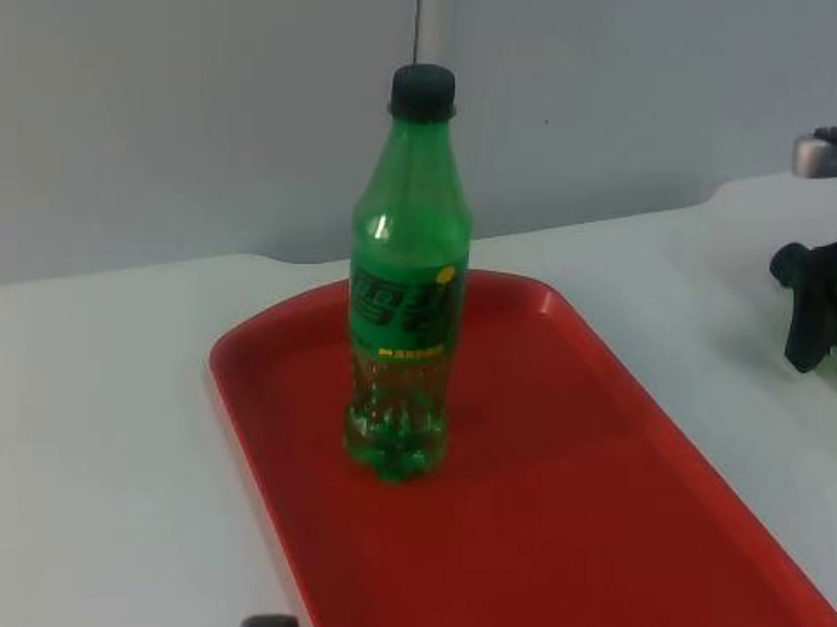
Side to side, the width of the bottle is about 57 millimetres.
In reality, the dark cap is 28 millimetres wide.
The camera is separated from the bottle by 518 millimetres.
